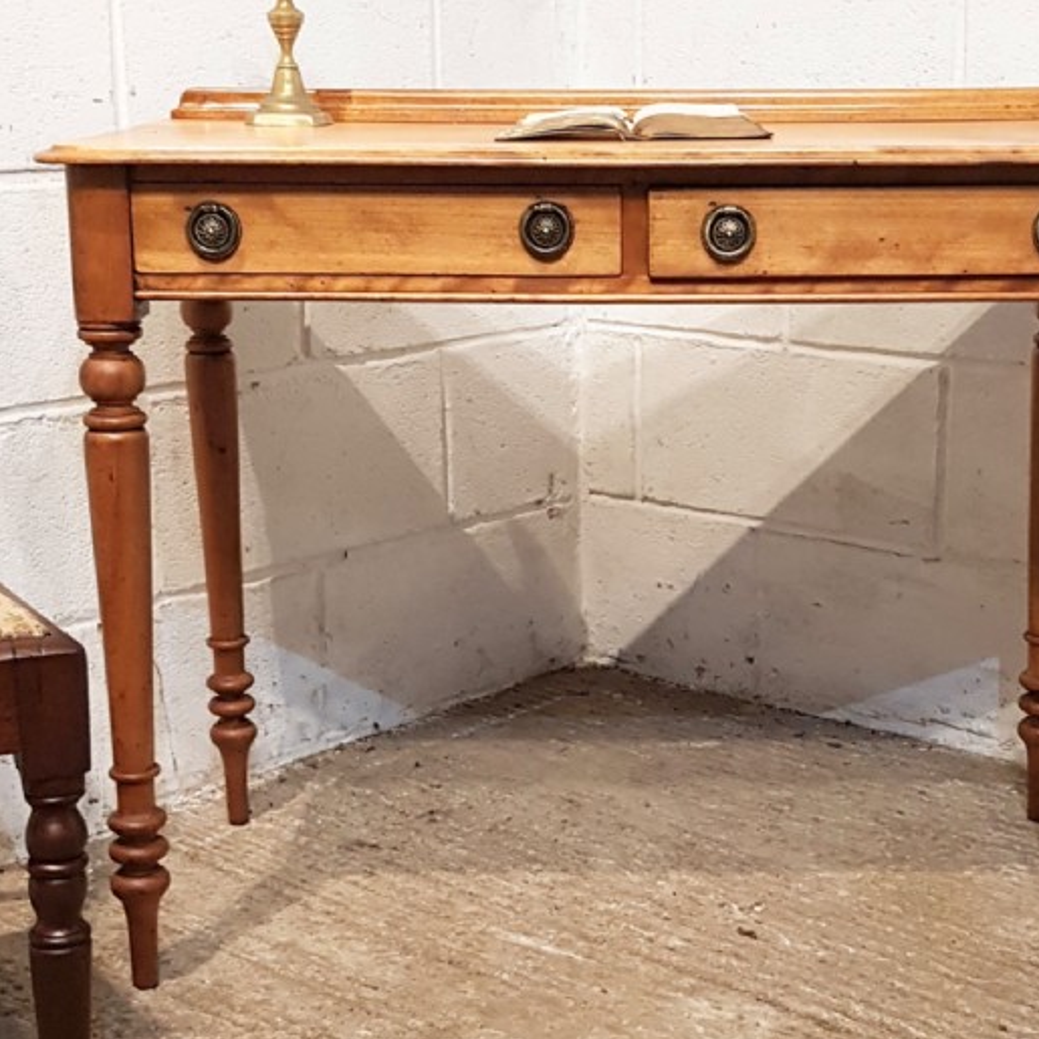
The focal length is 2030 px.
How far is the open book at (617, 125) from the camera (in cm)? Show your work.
Edge pixels: (503, 132), (772, 130)
Real span ≈ 23.6 cm
Span in the image = √((772 − 503)² + (132 − 130)²) = 269 px
Distance from the camera = focal length × real span ÷ span in the image = 2030 × 23.6 ÷ 269 = 178.1 cm
